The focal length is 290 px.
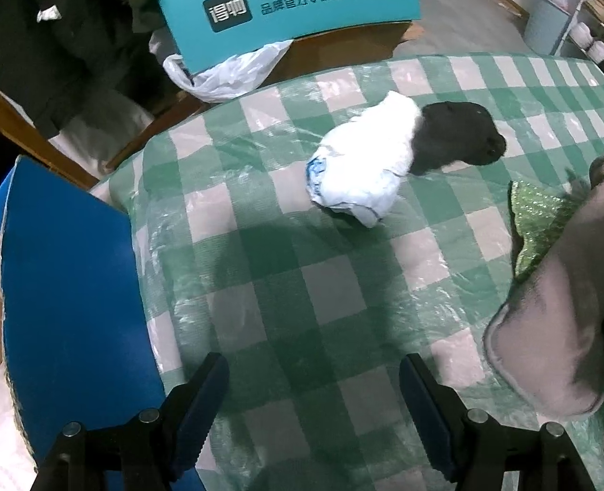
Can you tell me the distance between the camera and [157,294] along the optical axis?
0.548 feet

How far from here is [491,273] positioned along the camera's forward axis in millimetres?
163

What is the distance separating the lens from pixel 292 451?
13.3cm

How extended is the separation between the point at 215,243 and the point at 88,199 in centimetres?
9.8

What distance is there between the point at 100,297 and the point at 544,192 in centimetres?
32.7

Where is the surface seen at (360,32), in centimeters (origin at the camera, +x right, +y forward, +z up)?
(8.4, 35.0, 32.8)

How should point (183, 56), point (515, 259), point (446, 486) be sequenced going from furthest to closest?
point (183, 56), point (515, 259), point (446, 486)

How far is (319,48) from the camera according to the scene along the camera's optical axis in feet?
1.176

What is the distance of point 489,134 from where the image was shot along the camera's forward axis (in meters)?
0.156

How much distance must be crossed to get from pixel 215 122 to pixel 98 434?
203 millimetres

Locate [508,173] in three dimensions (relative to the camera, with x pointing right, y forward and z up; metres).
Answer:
(0.161, 0.182, 0.062)

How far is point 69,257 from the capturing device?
124mm

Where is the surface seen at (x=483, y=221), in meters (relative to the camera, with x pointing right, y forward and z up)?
(0.126, 0.174, 0.020)

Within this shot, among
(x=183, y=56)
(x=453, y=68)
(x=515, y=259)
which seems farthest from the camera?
(x=183, y=56)

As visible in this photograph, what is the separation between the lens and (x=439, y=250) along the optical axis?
171 millimetres

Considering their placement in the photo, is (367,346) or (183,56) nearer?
(367,346)

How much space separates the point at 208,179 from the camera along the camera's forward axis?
0.618 ft

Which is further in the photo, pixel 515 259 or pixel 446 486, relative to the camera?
pixel 515 259

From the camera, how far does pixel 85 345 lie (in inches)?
4.38

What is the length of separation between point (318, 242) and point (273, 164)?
0.062 meters

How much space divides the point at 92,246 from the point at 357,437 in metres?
0.197

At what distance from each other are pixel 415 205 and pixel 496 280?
7.5 centimetres
